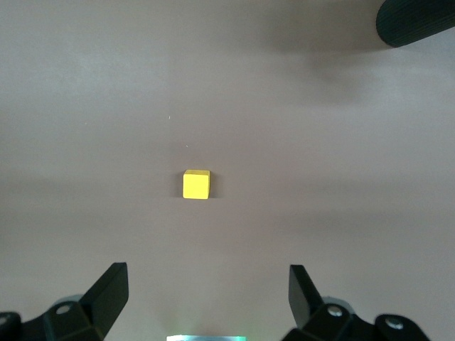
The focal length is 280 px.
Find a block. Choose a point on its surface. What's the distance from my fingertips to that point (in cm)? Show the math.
Where the fingertips would meet: at (211, 271), depth ~ 16.4 cm
Block: at (197, 184), depth ~ 54.0 cm
Ahead = object depth - fingertip depth = 54.0 - 16.4 = 37.6 cm
Right of the fingertips ~ -5.2 cm
Down from the fingertips ~ -3.5 cm
Distance = sqrt(ahead**2 + right**2 + down**2) = sqrt(37.6**2 + (-5.2)**2 + (-3.5)**2) = 38.1 cm
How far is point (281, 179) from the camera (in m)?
0.59
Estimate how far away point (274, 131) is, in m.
0.57
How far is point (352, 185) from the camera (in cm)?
59.0
